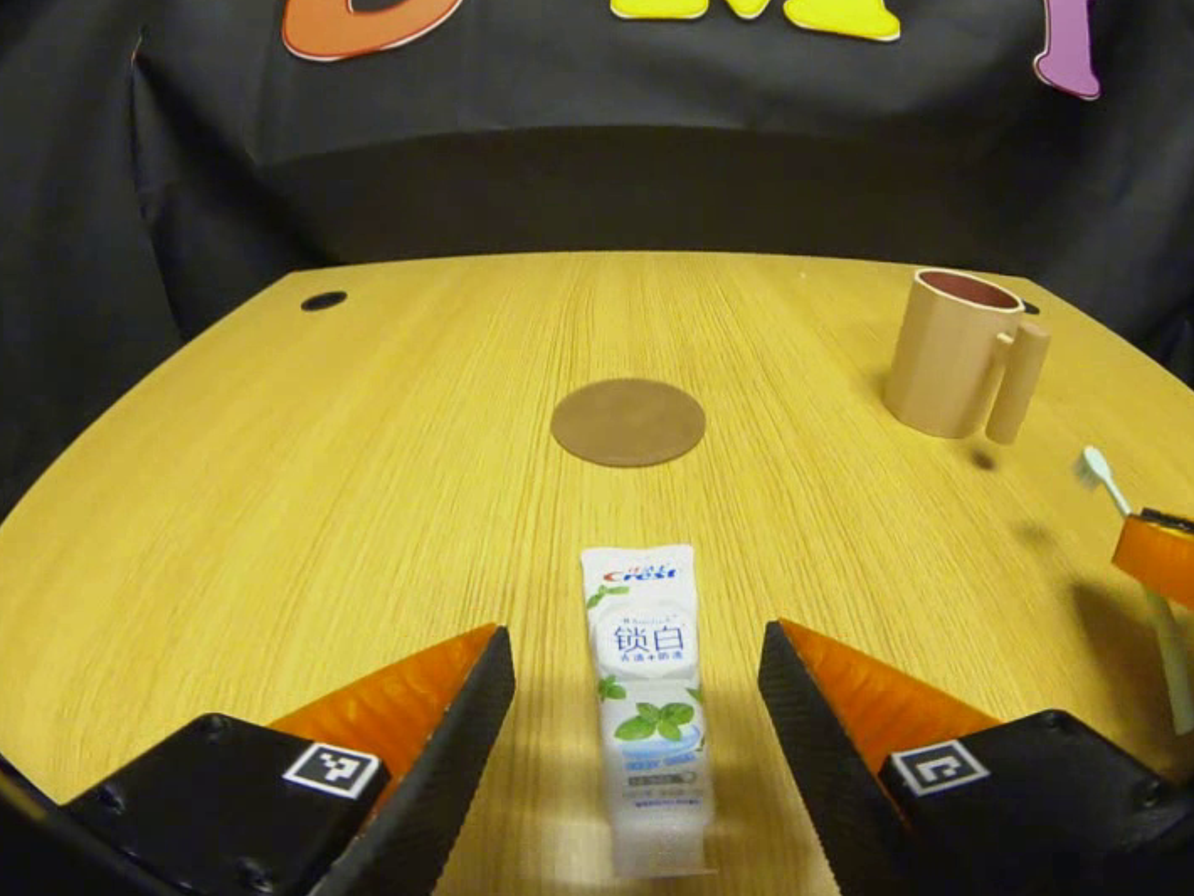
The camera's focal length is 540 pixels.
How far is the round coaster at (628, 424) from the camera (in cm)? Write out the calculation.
Real span ≈ 9.0 cm
Edge pixels: (550, 423), (705, 423)
Span in the image = 705 − 550 = 155 px
Depth = focal length × real span / span in the image = 540 × 9.0 / 155 = 31.4 cm
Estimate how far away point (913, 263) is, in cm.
61.3
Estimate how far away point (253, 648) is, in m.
0.164
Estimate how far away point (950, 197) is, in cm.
54.9
